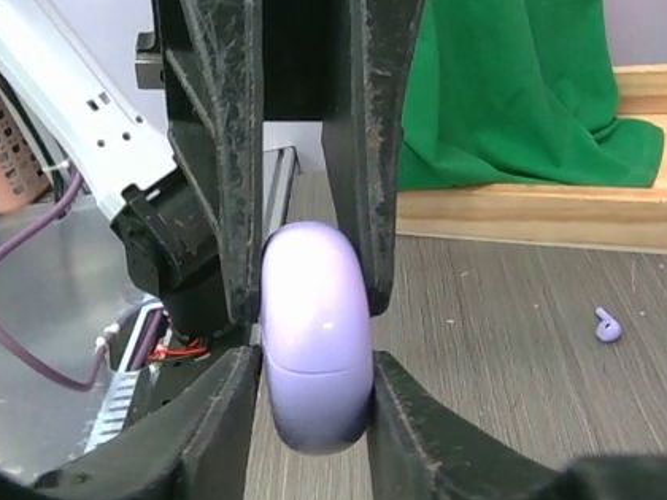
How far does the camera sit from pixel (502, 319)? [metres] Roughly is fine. Roughly 0.48 metres.
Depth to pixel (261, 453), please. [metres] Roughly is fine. It's 0.42 metres away.
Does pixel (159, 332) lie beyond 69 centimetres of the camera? No
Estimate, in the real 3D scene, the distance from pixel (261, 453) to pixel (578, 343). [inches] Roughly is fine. Roughly 9 inches in a straight line.
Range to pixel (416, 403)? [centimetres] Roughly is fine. Its depth is about 10 centimetres.
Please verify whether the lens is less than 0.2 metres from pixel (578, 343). No
